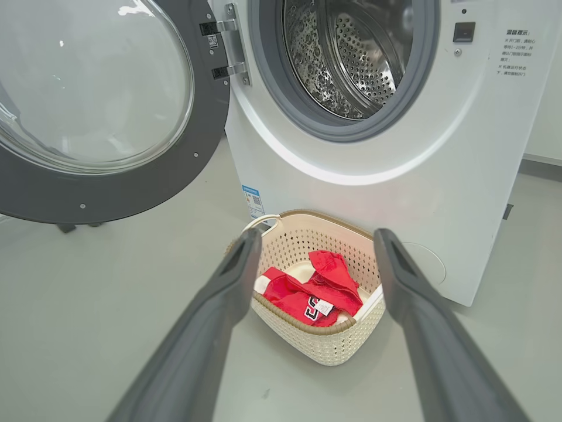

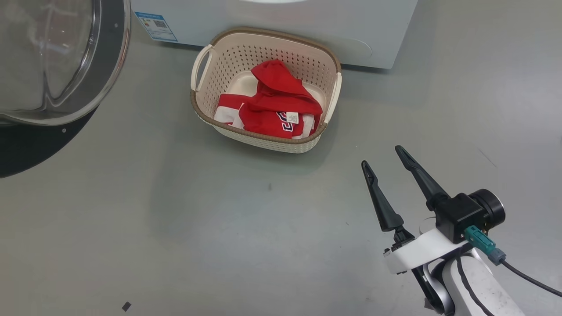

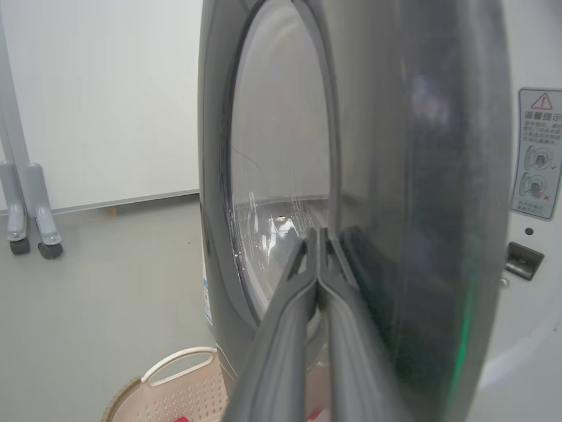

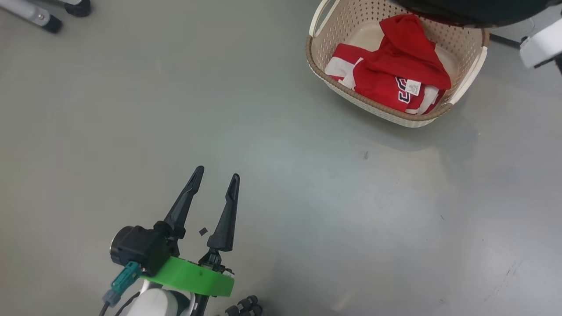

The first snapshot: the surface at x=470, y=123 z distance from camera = 361 millimeters
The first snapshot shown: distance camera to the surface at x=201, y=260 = 789 millimeters
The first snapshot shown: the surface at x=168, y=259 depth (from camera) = 817 millimeters
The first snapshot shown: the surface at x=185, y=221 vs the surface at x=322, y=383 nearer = the surface at x=322, y=383
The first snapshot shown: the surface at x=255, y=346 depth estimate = 541 millimeters
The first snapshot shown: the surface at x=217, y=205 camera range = 1032 millimeters
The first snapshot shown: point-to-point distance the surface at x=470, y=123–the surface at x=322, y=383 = 457 millimeters
